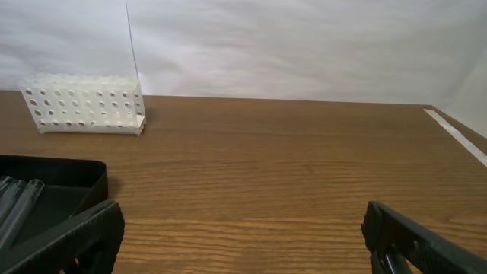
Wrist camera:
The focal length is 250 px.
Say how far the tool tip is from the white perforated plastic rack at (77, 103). about 44 cm
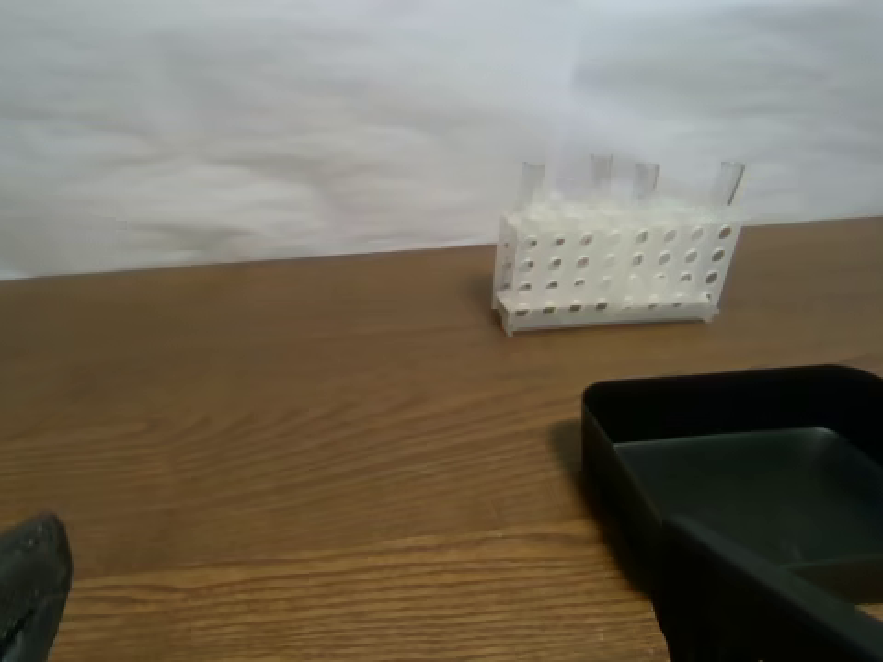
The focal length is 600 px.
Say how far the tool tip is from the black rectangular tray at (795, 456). about 37 cm
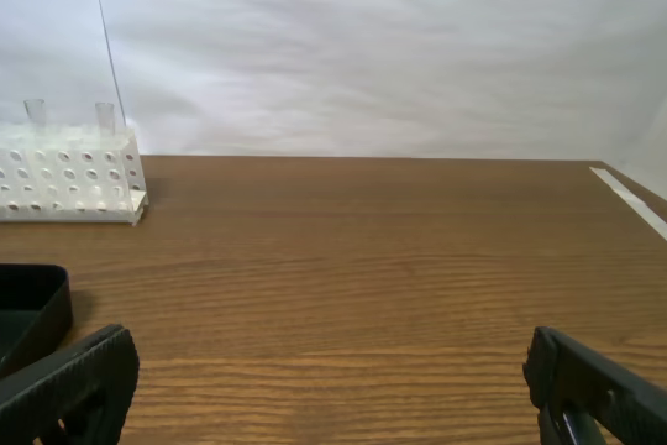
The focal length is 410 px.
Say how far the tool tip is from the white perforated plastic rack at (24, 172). about 45 cm
